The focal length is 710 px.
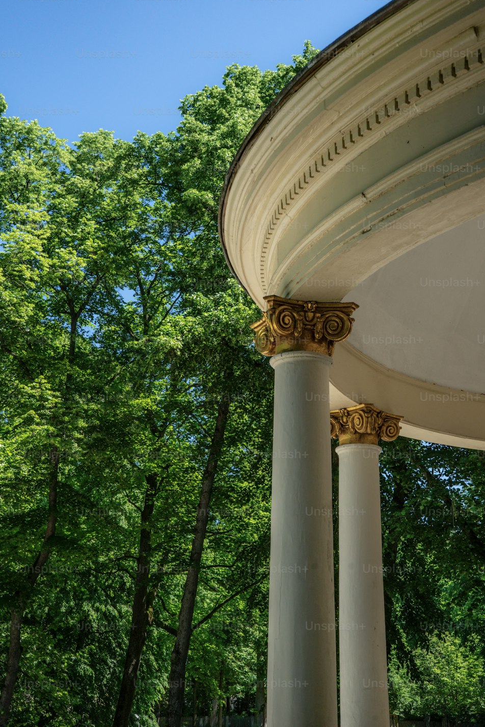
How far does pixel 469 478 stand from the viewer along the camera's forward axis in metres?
31.3

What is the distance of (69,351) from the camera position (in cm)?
3345

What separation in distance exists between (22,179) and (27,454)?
1591 centimetres

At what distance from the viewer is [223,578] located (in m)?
36.3

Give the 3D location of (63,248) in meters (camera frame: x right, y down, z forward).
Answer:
(-8.47, -5.46, 33.74)

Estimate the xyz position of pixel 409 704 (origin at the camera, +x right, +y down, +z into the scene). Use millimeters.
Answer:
(15488, 31704, 66220)

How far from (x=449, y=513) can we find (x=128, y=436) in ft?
44.7

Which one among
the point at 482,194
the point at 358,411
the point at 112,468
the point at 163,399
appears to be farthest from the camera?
the point at 163,399

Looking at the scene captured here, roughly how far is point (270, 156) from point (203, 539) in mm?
24074

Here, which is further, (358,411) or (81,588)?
(81,588)

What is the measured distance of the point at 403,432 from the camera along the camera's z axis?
59.0 ft

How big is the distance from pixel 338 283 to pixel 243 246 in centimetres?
205

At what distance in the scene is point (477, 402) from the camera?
18081 millimetres

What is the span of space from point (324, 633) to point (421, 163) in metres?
5.84

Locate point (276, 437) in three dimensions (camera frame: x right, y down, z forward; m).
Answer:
(0.49, 1.05, 10.15)

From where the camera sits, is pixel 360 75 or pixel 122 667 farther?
pixel 122 667

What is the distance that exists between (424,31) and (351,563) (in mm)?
10350

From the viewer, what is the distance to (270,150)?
32.1ft

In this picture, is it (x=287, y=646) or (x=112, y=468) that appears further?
(x=112, y=468)

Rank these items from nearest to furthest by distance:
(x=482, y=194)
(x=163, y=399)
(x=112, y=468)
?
(x=482, y=194) < (x=112, y=468) < (x=163, y=399)

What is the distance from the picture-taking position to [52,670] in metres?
33.1

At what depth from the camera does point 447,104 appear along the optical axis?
7706 millimetres

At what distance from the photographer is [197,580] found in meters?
31.0
